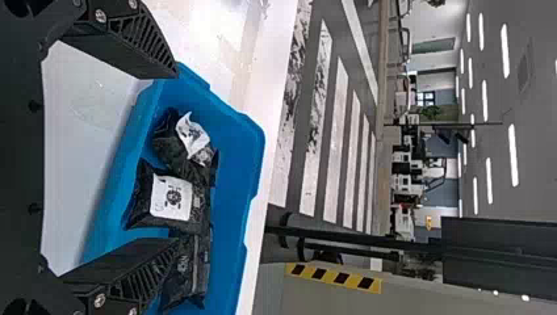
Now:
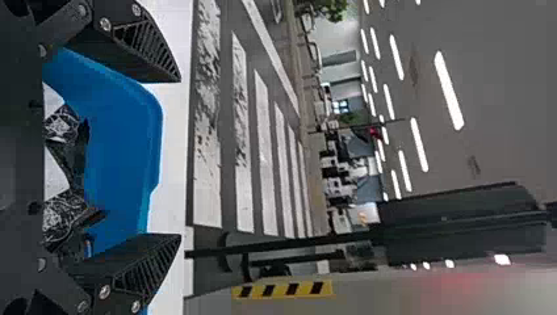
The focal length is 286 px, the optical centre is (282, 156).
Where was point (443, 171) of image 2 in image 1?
[536, 189]
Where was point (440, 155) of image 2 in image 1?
[538, 172]
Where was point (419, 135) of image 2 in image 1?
[515, 146]
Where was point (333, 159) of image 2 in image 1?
[406, 155]
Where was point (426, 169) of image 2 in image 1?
[515, 184]
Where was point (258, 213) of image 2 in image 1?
[320, 199]
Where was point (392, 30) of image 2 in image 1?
[506, 20]
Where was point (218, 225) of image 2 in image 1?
[283, 205]
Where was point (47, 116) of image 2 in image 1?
[200, 148]
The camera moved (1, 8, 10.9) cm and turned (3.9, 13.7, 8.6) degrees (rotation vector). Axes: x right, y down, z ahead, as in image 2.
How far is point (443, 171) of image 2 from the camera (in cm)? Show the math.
In image 1: (536, 189)
Lens distortion: small
Without the rotation = (536, 189) rotated by (-3.9, -13.7, -8.6) degrees = (438, 174)
Shift in x = 438 - 443 = -5 px, too small to triangulate
Depth ≈ 513.5 cm
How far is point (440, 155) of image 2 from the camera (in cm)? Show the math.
In image 1: (538, 172)
Lens distortion: small
Without the rotation = (538, 172) rotated by (-3.9, -13.7, -8.6) degrees = (436, 160)
Shift in y = 160 - 155 = 5 px, too small to triangulate
Depth ≈ 517.0 cm
